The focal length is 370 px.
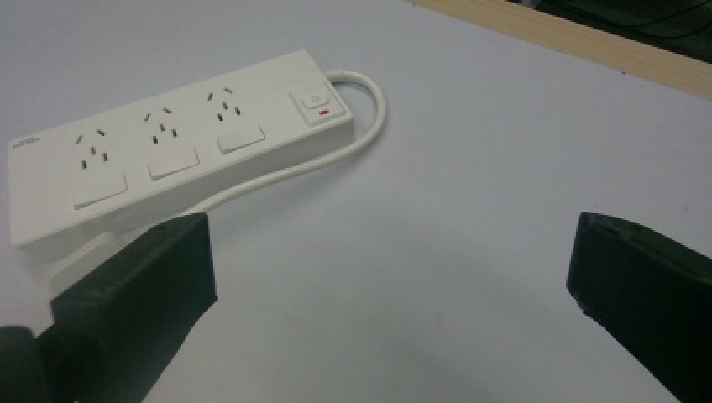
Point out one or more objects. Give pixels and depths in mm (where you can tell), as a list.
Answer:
- cable [382,115]
- switch [316,104]: 251 mm
- power strip [170,141]: 238 mm

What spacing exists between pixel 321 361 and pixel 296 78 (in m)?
0.195

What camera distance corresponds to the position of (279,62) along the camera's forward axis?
0.920ft

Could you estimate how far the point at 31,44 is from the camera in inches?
13.16

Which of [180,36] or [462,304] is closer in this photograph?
[462,304]

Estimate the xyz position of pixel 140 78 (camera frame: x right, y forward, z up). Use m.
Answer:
(-0.183, 0.309, 0.106)

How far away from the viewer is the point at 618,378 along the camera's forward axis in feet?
0.603

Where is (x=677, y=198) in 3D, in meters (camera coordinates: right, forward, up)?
(0.213, 0.239, 0.002)

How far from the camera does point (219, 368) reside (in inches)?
7.30

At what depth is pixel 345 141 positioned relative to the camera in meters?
0.262

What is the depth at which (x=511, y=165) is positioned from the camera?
25.4 cm

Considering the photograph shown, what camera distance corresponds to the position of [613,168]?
0.252m

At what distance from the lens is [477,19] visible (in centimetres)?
37.3

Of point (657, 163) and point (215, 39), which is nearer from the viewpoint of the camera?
point (657, 163)

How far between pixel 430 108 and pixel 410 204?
9.1 cm

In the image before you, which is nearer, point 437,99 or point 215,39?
point 437,99

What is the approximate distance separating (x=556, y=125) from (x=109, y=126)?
1.049 feet

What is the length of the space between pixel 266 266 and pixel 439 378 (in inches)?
4.43
